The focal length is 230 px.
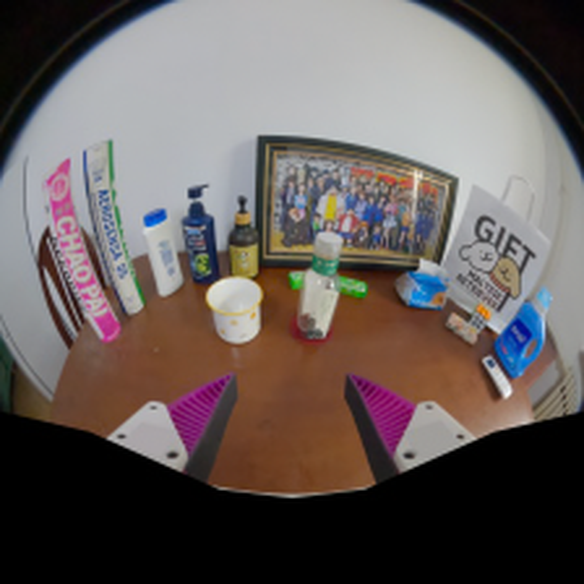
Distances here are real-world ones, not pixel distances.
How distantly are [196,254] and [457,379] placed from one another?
637 mm

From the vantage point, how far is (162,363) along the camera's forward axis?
34.9 cm

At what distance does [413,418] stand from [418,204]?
2.146 feet

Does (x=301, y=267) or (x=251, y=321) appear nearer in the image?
(x=251, y=321)

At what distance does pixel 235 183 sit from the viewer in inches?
21.86

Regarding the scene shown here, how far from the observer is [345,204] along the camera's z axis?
550 millimetres

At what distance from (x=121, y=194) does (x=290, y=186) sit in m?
0.530

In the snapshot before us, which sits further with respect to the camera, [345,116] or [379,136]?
[379,136]

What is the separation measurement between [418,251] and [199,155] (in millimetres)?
704

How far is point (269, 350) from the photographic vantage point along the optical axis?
40.5cm

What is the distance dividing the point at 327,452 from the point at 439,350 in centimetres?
33.6

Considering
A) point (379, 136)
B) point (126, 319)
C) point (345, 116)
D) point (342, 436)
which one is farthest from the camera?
point (379, 136)

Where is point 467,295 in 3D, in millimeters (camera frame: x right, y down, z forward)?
(509, 15, 517)

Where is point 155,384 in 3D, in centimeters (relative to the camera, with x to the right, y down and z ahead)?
(-23.8, 16.1, 31.4)

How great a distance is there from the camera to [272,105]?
0.430 meters

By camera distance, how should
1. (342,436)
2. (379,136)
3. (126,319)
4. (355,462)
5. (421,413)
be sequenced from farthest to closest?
(379,136) > (126,319) > (342,436) > (355,462) > (421,413)

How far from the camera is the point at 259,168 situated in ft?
1.545

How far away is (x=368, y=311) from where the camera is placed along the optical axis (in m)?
0.509

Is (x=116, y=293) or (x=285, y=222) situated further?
(x=285, y=222)

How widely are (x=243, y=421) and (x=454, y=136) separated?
96.8 cm

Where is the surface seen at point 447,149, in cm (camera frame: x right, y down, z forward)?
(51.3, -47.0, 50.6)

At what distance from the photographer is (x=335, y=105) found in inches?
17.29

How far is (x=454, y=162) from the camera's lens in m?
0.533
